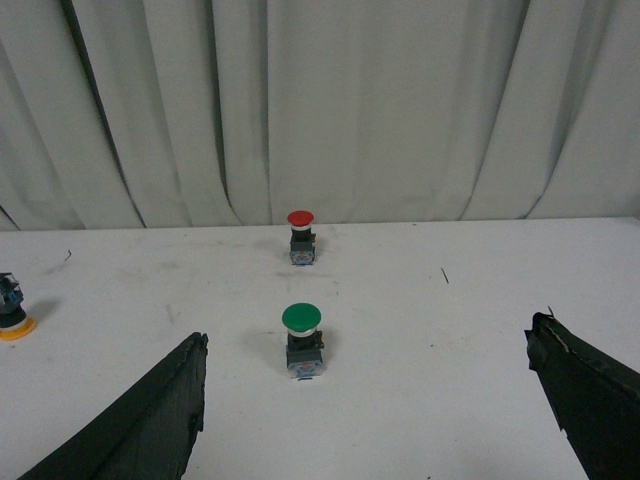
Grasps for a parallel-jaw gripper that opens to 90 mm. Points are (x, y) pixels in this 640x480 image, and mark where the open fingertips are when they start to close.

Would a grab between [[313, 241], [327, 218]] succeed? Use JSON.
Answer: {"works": false, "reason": "blocked"}

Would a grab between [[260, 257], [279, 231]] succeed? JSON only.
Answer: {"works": false, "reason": "misses"}

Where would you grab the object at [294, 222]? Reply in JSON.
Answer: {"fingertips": [[281, 235], [320, 233]]}

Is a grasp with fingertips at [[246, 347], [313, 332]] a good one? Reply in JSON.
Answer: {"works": false, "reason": "finger_hits_object"}

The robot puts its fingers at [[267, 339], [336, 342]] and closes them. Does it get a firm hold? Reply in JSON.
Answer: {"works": true}

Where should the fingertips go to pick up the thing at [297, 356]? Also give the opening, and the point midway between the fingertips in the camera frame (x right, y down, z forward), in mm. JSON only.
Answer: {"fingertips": [[273, 339], [331, 335]], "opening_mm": 59, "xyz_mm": [-18, 93, 399]}

